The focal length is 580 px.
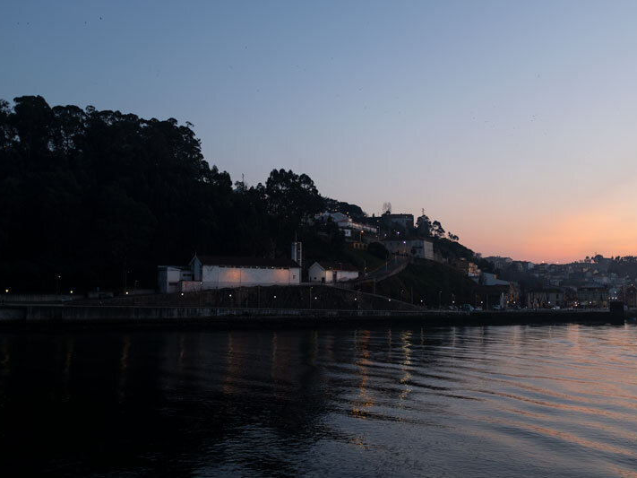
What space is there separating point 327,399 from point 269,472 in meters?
10.4

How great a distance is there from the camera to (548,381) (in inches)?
1262

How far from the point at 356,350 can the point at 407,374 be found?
15025 millimetres

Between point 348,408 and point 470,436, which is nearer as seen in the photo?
point 470,436

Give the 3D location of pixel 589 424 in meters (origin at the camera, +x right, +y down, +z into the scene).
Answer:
(10.49, 7.18, 21.97)

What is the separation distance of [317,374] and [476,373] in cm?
964

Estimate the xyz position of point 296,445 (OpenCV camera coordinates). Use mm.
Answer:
(-745, 6887, 19243)

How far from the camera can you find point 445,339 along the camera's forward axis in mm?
61923

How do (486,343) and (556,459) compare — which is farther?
(486,343)

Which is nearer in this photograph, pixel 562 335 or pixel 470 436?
pixel 470 436

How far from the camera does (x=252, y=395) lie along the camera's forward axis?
27.6 m

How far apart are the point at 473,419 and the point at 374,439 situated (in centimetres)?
489

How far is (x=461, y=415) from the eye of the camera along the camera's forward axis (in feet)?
76.1

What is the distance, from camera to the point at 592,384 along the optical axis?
103 feet

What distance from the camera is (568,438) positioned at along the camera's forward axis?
19859 mm

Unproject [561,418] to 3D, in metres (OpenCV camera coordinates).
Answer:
(9.75, 7.21, 22.86)

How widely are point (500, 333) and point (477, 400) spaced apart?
2057 inches

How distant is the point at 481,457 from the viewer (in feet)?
58.3

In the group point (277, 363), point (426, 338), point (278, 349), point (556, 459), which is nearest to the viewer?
point (556, 459)

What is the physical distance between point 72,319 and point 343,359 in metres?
35.9

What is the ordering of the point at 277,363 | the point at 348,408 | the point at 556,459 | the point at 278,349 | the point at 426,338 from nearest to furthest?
the point at 556,459 → the point at 348,408 → the point at 277,363 → the point at 278,349 → the point at 426,338

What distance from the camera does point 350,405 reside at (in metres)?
25.3

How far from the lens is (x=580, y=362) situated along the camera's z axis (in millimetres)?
41520
